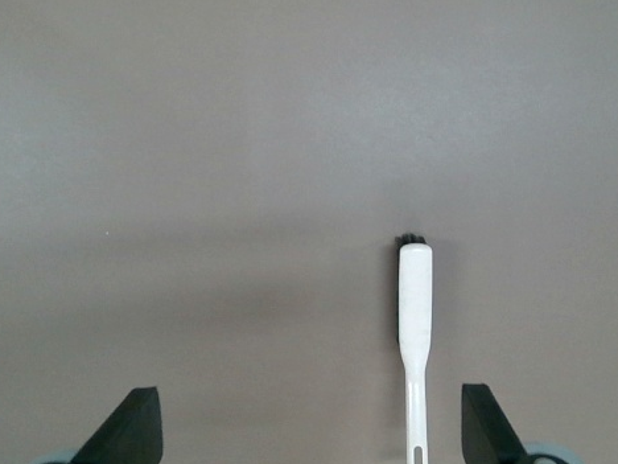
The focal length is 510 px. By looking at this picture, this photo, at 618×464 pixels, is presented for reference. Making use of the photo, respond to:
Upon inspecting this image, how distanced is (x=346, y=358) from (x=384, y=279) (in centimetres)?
11.4

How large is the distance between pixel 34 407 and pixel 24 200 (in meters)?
0.270

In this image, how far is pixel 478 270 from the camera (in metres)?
0.631

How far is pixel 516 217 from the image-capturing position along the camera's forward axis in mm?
618

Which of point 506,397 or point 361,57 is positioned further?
point 506,397

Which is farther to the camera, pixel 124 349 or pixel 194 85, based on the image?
pixel 124 349

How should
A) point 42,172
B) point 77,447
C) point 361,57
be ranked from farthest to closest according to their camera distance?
point 77,447, point 42,172, point 361,57

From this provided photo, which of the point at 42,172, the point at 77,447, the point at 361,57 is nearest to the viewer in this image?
the point at 361,57

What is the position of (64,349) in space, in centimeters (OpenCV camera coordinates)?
(-31.2, 14.9, 68.0)

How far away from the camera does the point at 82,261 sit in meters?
0.661

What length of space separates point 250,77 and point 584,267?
1.565ft

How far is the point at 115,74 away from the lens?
623 millimetres

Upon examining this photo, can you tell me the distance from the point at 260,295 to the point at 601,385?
45.5cm

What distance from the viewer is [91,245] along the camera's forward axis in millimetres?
657

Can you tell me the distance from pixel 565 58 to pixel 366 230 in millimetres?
319

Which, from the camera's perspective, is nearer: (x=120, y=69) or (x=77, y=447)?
(x=120, y=69)

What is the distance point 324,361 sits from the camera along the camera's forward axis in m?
0.661

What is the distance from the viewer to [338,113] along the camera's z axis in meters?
0.613

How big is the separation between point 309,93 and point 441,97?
0.524 ft

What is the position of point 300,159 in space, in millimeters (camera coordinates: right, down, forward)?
(-10, -89, 624)

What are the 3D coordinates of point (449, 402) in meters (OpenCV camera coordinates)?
(0.182, 0.221, 0.659)

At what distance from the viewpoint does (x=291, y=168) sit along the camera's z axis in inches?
24.67

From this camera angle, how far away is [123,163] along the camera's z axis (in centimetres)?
63.9
